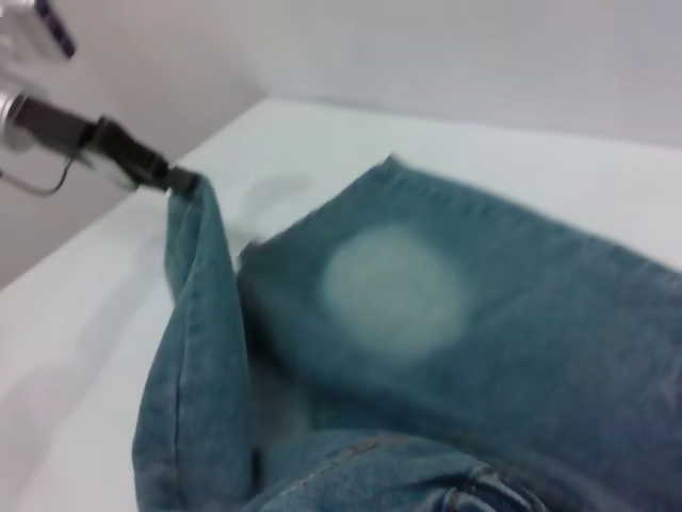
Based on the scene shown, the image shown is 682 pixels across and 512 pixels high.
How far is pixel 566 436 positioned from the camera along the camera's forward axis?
326mm

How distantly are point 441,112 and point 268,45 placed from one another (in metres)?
0.262

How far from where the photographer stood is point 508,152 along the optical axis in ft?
1.863

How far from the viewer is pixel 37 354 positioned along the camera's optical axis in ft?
2.191

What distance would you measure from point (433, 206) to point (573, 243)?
13.9 cm

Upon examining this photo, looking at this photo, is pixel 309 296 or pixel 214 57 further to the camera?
pixel 214 57

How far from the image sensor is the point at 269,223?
66.5cm

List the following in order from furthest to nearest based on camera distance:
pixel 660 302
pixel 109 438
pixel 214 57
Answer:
pixel 214 57
pixel 109 438
pixel 660 302

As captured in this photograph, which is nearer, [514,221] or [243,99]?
[514,221]

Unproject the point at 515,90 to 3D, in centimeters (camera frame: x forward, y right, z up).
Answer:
(54.2, 13.9, 14.0)

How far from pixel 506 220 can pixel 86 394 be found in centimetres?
38.7

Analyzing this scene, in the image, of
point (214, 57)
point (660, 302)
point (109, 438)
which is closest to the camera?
point (660, 302)

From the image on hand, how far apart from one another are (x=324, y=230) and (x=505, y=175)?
0.168 m

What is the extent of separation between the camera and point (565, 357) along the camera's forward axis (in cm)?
36.5

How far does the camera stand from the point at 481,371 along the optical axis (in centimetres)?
38.4

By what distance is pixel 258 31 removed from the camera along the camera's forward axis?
0.770 metres

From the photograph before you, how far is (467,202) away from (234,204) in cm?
31.6

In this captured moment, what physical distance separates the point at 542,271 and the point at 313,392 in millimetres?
171

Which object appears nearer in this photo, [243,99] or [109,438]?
[109,438]

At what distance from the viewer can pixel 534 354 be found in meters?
0.376

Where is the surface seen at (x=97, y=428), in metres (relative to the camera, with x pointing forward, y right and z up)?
(0.525, -0.202, -0.138)

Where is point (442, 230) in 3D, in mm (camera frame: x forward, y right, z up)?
(510, 75, 21)

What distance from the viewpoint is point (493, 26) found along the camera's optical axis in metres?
0.510
